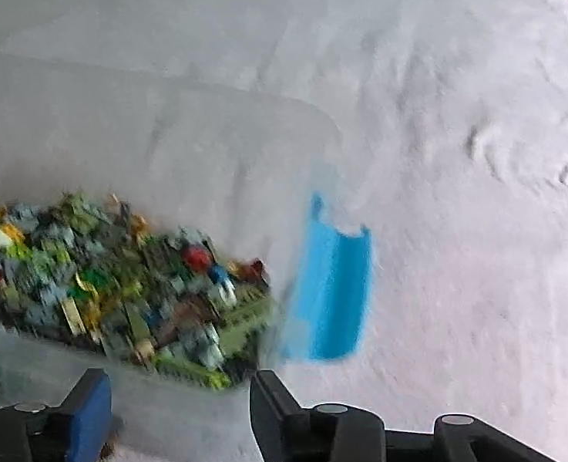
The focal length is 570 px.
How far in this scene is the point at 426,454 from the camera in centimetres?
8.6

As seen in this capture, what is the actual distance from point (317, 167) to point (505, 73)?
1.462 feet

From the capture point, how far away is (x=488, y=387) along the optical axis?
0.368 meters

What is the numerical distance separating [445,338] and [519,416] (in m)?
0.078

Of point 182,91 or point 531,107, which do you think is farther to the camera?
point 531,107

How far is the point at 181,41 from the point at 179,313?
36.7 centimetres

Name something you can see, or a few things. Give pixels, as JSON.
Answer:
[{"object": "clear plastic bin", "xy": [191, 426]}]

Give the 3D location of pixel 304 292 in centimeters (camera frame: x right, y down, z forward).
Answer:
(1.0, 3.0, 28.1)

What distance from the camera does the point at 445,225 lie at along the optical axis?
18.11 inches

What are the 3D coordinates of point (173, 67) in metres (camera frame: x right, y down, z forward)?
(-0.108, -0.166, 0.557)

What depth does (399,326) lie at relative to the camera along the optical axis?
39.3 cm

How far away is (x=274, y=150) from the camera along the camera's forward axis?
0.329 metres

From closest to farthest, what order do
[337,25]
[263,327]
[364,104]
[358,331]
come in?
[358,331], [263,327], [364,104], [337,25]

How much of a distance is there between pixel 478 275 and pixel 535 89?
0.322 m

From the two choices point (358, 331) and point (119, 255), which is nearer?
point (358, 331)

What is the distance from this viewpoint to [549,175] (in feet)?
1.722

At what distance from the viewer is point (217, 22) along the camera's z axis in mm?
623

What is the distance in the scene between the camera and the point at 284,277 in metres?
0.406
